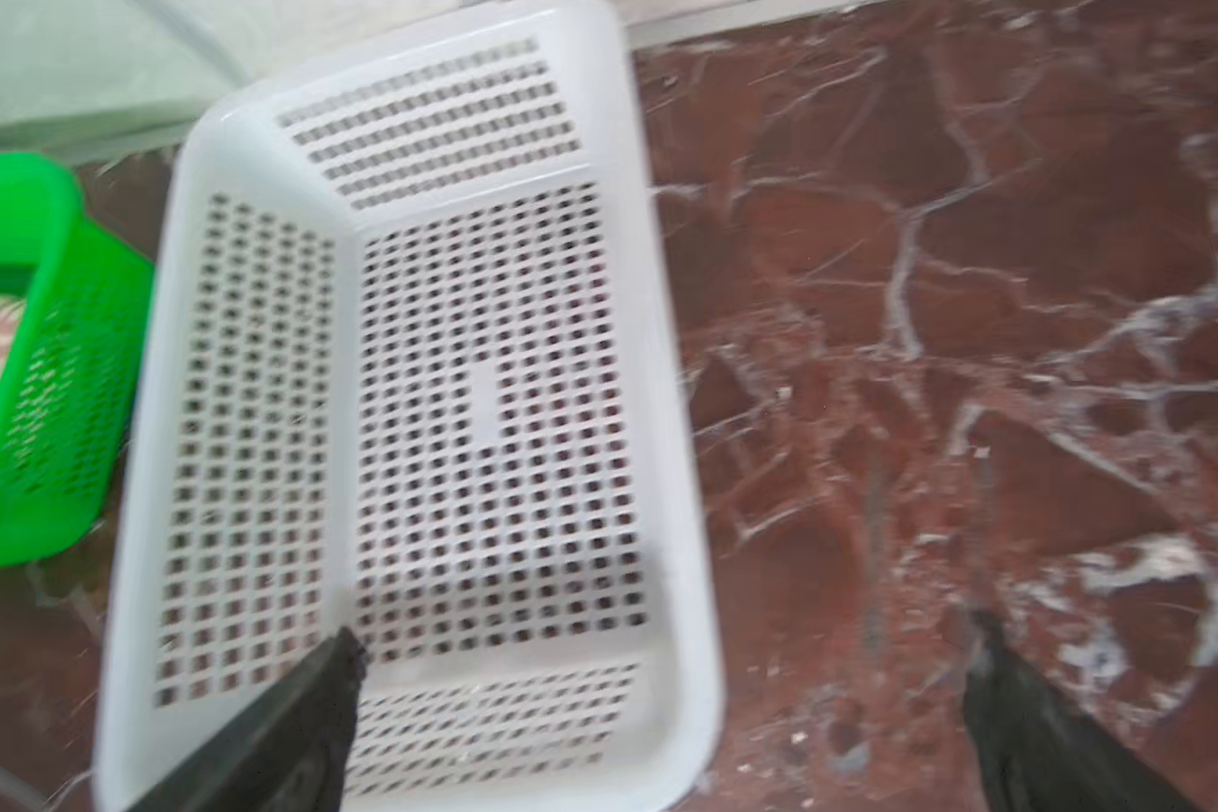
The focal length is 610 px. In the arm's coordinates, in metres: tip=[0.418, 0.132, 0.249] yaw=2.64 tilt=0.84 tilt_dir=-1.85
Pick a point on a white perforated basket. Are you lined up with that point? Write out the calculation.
White perforated basket: pixel (414, 460)
Spot straight below the gripper: (756, 586)
Error right in the image ≈ -0.209 m
Error up in the image ≈ 0.067 m
Image right, in the arm's axes = (cos(yaw), sin(yaw)) = (cos(2.64), sin(2.64)) = (-0.877, 0.481)
Image up, in the arm's axes = (-sin(yaw), cos(yaw)) = (-0.481, -0.877)
Move = error right · image right + error up · image up = -0.209 · (-0.877, 0.481) + 0.067 · (-0.481, -0.877) = (0.151, -0.159) m
New position = tip + move = (0.418, 0.132) + (0.151, -0.159) = (0.569, -0.027) m
Length of the move = √(0.151² + (-0.159)²) = 0.219 m
Lined up (within 0.02 m)? 0.219 ≥ 0.02, so no
